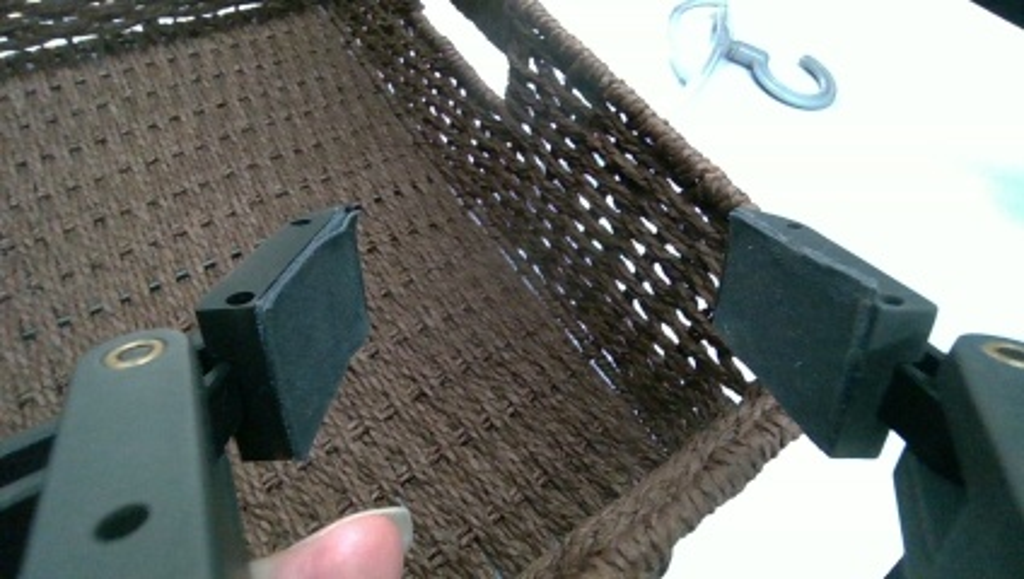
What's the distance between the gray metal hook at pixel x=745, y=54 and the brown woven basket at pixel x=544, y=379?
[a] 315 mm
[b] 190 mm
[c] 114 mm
[a]
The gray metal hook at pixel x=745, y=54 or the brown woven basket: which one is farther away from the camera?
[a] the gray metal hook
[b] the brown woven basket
[a]
